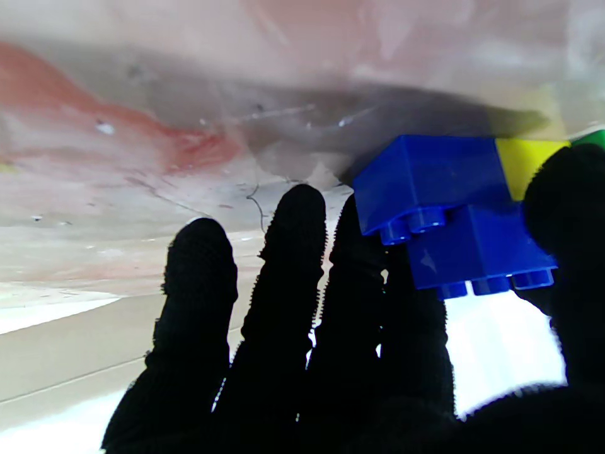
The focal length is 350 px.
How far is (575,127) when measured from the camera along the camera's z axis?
94 millimetres

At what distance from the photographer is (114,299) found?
372 millimetres

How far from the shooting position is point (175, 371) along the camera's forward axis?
91 millimetres

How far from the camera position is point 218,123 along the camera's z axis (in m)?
0.07

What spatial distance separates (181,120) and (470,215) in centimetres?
6.8

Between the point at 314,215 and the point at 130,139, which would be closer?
the point at 130,139

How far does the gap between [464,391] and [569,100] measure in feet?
1.87

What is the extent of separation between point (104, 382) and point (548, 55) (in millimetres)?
416

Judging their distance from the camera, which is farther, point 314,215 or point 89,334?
point 89,334

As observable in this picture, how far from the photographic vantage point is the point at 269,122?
0.247 feet

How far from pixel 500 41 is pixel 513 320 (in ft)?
2.27

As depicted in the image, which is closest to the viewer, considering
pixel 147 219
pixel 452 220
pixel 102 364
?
pixel 452 220

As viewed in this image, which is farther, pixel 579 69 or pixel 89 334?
pixel 89 334

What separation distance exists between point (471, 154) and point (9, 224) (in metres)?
0.14

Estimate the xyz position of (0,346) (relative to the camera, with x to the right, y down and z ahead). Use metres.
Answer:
(-0.278, 0.110, 0.337)

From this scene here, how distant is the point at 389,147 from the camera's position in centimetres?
8.9

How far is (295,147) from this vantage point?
0.09 metres

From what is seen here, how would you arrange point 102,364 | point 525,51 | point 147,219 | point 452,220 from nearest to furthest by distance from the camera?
point 525,51 → point 452,220 → point 147,219 → point 102,364

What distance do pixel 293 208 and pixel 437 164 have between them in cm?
4.1

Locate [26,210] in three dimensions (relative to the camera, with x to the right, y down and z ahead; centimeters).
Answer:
(-8.2, -0.5, 10.9)

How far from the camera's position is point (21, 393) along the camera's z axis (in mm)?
329

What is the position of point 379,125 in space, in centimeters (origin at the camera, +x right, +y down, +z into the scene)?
(1.8, -2.4, 8.1)

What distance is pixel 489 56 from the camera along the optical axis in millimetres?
61
